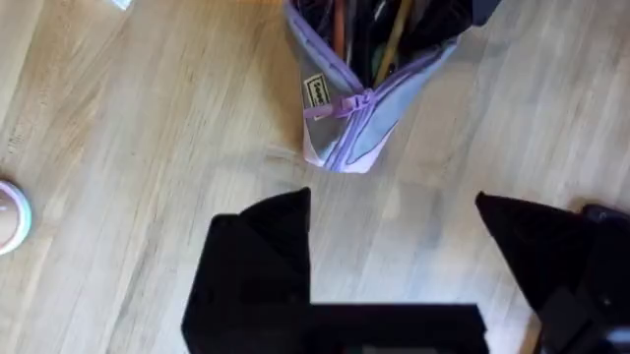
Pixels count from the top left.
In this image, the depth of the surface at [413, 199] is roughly 38 cm.
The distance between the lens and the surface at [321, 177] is 38 cm.
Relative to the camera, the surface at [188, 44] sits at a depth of 38 cm.
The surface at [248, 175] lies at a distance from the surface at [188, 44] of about 15 cm.
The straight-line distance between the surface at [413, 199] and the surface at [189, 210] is 24 cm.
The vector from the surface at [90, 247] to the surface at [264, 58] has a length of 28 cm.
